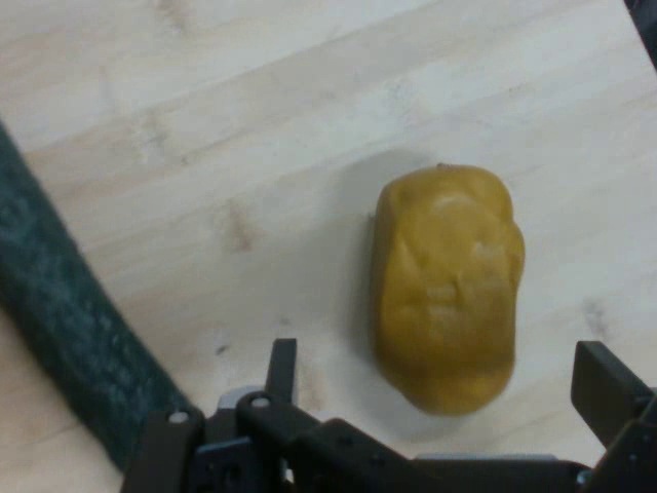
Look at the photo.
How far is the potato at column 447, row 286 to the cucumber at column 72, row 330 (centimeters)? Use a full sentence.

From the potato to the cucumber it is 13.6 cm.

How broad is the potato (centimeters)? Use a full sentence.

The true width of the potato is 5.2 cm.

Please report the distance between the lens and the potato. Use centimeters. Use a full sentence.

From the lens, the potato is about 21.9 cm away.

